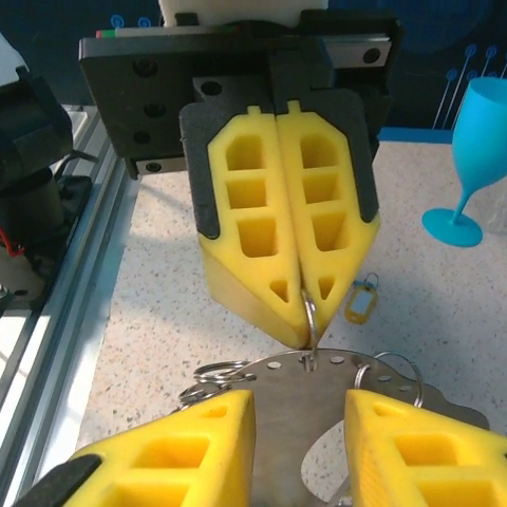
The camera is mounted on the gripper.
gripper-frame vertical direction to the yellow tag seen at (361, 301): down
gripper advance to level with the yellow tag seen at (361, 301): 27.1 cm
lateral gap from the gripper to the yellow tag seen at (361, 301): right: 6.2 cm
